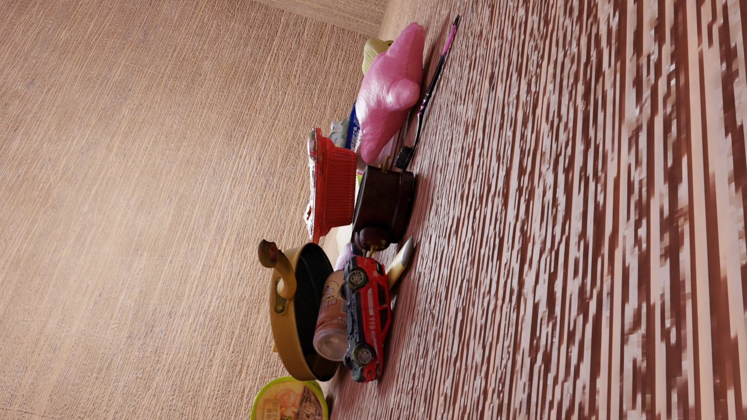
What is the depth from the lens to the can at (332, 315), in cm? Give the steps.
Edges: (334, 271), (340, 362)
Physical size parallel to the image plane ≈ 11.9 cm
Apparent size = √((340 - 334)² + (362 - 271)²) = 91 px
Focal length ≈ 540 px
Distance from the camera = focal length × physical size / apparent size = 540 × 11.9 / 91 = 70.6 cm
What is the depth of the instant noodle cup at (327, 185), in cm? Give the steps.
Edges: (320, 129), (315, 243)
Physical size parallel to the image plane ≈ 18.7 cm
Apparent size = √((320 - 315)² + (243 - 129)²) = 114 px
Distance from the camera = focal length × physical size / apparent size = 540 × 18.7 / 114 = 88.6 cm
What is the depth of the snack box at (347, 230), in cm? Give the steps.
Edges: (356, 175), (341, 252)
Physical size parallel to the image plane ≈ 14.3 cm
Apparent size = √((356 - 341)² + (252 - 175)²) = 78 px
Distance from the camera = focal length × physical size / apparent size = 540 × 14.3 / 78 = 99.0 cm
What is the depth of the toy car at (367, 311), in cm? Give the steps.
Edges: (367, 256), (367, 382)
Physical size parallel to the image plane ≈ 12.1 cm
Apparent size = 382 - 256 = 126 px
Distance from the camera = focal length × physical size / apparent size = 540 × 12.1 / 126 = 51.9 cm
